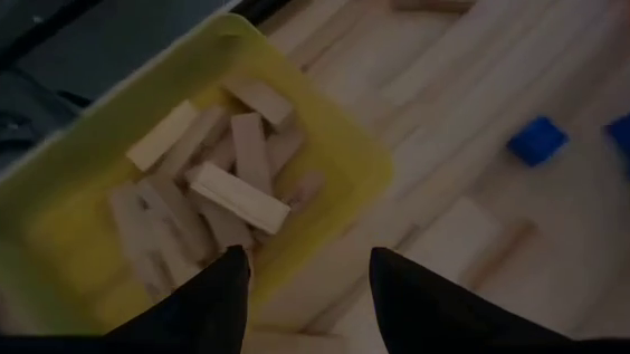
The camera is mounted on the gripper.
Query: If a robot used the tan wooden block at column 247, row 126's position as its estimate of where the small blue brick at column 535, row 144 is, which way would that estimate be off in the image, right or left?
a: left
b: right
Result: a
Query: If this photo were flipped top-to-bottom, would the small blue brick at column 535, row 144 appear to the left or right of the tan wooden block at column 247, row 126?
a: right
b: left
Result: a
